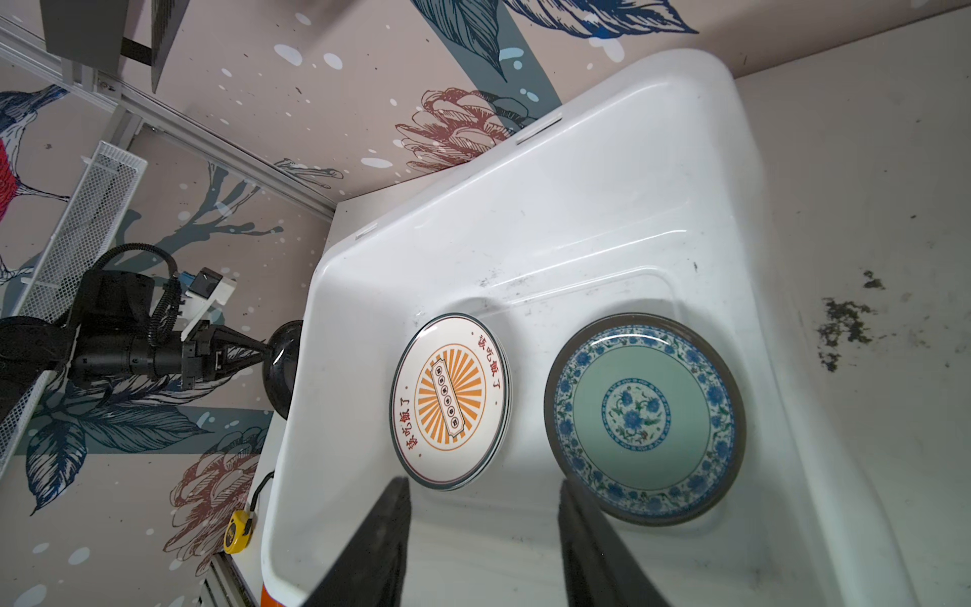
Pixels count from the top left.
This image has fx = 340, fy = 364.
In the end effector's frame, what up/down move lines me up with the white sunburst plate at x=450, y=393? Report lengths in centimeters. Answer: 18.3 down
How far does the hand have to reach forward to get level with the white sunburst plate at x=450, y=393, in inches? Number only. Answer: 9.7
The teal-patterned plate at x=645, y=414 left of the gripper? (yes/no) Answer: no
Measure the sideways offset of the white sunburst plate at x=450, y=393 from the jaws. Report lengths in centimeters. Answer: 3.5 left
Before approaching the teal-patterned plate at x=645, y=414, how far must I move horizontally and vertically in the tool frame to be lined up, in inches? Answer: 5.3 right / 4.6 down
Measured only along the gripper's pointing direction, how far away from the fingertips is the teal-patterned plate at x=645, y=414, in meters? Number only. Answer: 0.145
